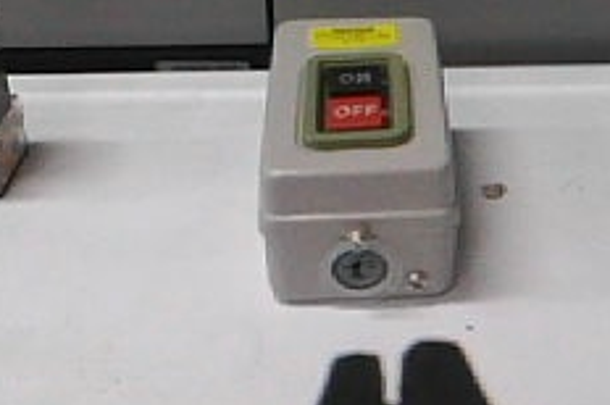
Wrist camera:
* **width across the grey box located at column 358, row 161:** 57 millimetres
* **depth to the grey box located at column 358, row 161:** 375 millimetres
